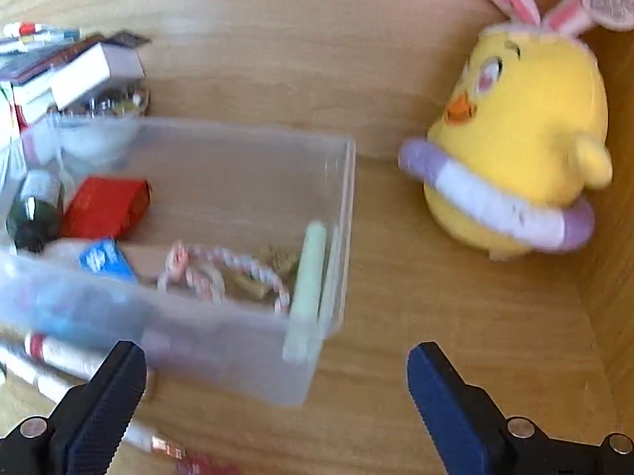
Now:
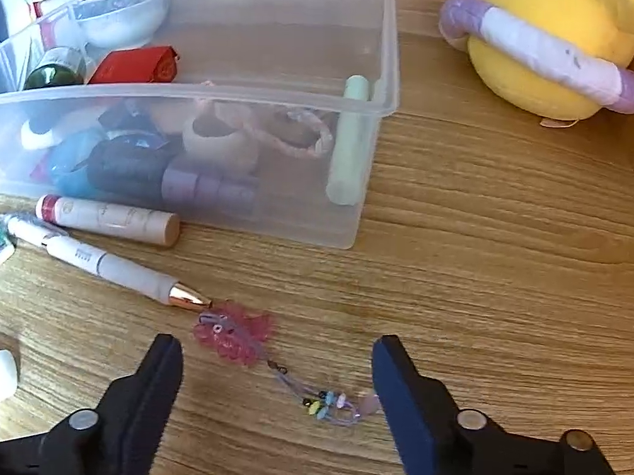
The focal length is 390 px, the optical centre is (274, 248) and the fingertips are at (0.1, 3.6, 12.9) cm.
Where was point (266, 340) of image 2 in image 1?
out of view
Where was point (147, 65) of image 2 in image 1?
[123, 201]
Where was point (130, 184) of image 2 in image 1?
[111, 335]
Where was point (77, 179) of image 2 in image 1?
[62, 320]
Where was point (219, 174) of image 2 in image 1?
[190, 339]
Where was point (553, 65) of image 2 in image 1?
[498, 222]
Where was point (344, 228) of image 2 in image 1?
[298, 386]
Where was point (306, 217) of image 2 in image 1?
[266, 376]
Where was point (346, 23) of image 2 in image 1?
[309, 171]
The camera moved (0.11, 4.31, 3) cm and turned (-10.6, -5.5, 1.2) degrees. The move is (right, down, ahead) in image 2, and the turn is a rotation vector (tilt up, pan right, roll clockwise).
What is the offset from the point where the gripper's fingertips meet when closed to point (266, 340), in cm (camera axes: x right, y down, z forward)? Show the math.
Same point in image 1: out of view, so can't triangulate
Depth by eye ≈ 14.1 cm
Right of the camera = (x - centre x) · depth / focal length = (266 - 274) · 14.1 / 390 = -0.3 cm
Down from the camera = (y - centre y) · depth / focal length = (340 - 248) · 14.1 / 390 = 3.3 cm
From the fingertips = (right, down, depth) - fingertips = (-0.3, 3.3, 14.1) - (0.1, 3.6, 12.9) = (-0.4, -0.3, 1.2) cm
If I closed now, would that point be between the fingertips? maybe
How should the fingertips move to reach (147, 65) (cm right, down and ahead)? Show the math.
Same point in image 1: (123, 201)
Lens distortion: too large to triangulate
Depth by eye ≈ 24.0 cm
Right of the camera ≈ -8.8 cm
Down from the camera ≈ -12.7 cm
From the fingertips = (right, down, depth) - fingertips = (-8.8, -12.7, 24.0) - (0.1, 3.6, 12.9) = (-8.9, -16.3, 11.1) cm
If I closed now, would that point be between the fingertips? no
